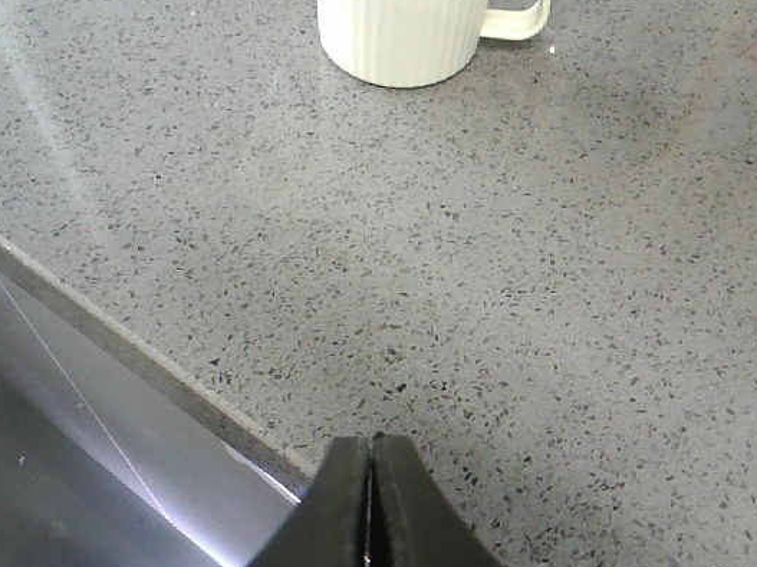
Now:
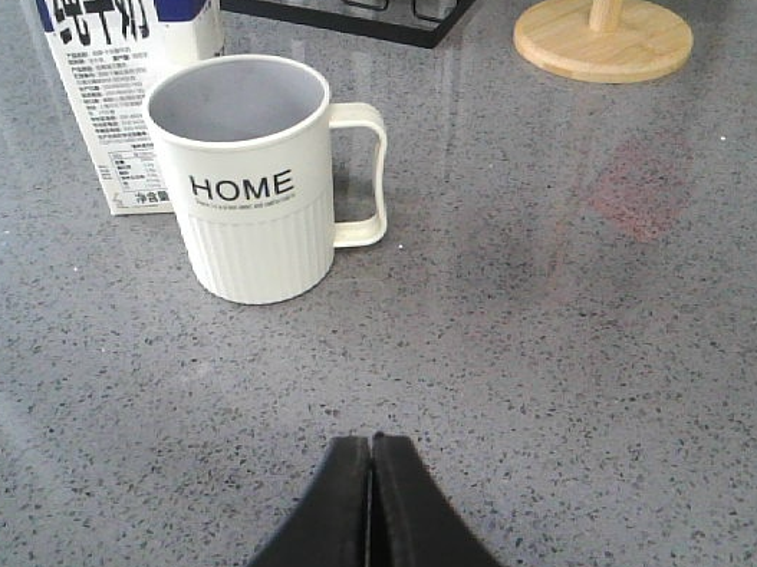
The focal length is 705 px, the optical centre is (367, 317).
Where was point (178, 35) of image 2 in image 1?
out of view
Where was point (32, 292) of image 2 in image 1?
[146, 30]
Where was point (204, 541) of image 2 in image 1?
[305, 316]
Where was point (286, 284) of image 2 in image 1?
[420, 70]
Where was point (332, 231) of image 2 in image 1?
[482, 18]
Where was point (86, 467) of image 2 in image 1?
[191, 220]
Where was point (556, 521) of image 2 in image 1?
[679, 369]
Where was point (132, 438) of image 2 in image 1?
[240, 201]
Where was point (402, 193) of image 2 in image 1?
out of view
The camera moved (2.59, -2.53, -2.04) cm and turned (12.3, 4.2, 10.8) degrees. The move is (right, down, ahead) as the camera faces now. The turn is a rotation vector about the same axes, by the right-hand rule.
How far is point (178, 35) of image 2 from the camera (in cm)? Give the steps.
In image 1: out of view, so can't triangulate
Estimated depth ≈ 33.7 cm
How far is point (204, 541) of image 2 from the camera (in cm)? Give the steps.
In image 1: (305, 316)
Lens distortion: small
Corrected for the turn = (305, 316) rotated by (-12.3, -4.2, -10.8) degrees = (266, 487)
Parallax in x = 266 − 204 = 62 px
Pixels from centre = 266 − 367 = -101 px
Depth = (focal length × move right − pixels from centre × move ahead) ÷ parallax = (705 × 2.59 − (-101) × (-2.04)) ÷ 62 = (1825.95 − 206.04) ÷ 62 = 1619.91 ÷ 62 = 26.1 cm
